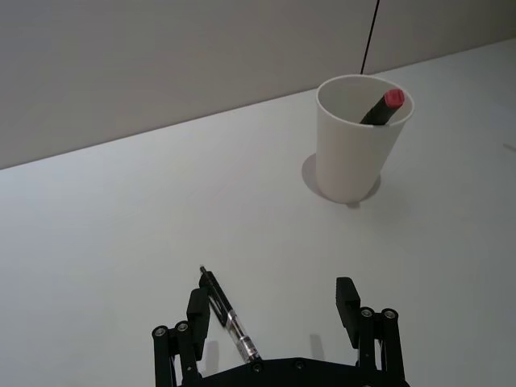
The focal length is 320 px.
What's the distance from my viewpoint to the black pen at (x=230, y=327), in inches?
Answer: 10.0 in or so.
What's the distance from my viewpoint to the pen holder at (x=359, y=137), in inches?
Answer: 10.5 in or so.
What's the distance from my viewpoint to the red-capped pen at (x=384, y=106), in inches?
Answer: 9.3 in or so.
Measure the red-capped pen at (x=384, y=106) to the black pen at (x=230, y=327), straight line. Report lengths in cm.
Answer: Straight line: 21.0 cm.
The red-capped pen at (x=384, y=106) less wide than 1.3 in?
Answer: Yes.
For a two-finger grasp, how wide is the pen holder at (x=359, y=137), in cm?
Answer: Close to 7.2 cm.
